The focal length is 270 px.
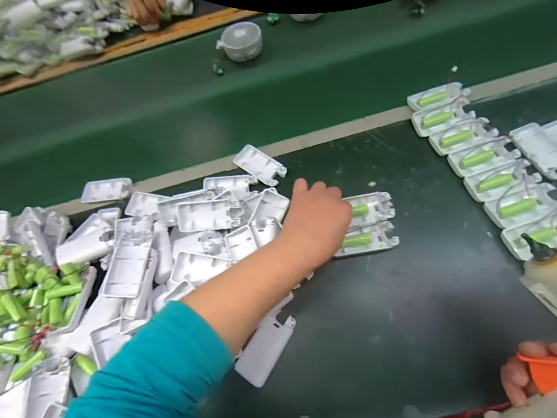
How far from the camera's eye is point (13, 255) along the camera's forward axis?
1.415ft

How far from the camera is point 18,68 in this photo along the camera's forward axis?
698 millimetres

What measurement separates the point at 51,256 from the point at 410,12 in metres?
0.864

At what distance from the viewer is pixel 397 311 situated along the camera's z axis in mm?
362

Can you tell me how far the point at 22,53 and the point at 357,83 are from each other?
84.9cm

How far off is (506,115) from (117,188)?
703 millimetres

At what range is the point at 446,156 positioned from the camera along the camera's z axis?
0.428 meters

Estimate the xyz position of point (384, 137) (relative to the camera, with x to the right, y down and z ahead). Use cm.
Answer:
(18.6, -12.5, 46.8)

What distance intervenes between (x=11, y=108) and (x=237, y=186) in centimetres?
73.1

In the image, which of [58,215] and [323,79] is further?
[323,79]

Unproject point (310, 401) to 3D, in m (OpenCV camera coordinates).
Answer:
(0.040, 0.242, 0.336)

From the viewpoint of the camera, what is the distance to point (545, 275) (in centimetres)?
24.1

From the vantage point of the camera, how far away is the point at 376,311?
36.3 centimetres

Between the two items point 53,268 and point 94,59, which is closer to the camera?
point 53,268

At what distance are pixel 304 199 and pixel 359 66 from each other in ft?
1.345

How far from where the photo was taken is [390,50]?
0.557 metres

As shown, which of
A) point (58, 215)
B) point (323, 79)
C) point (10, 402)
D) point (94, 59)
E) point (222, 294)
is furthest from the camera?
point (94, 59)

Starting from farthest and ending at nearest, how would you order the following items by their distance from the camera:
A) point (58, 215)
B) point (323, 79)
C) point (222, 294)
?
point (323, 79) → point (58, 215) → point (222, 294)

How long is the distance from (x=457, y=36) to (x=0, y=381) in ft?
3.158

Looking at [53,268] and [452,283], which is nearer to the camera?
[452,283]

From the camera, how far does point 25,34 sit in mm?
659

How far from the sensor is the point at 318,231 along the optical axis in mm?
312

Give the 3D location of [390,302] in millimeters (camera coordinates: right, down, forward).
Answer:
(154, 128, 367)
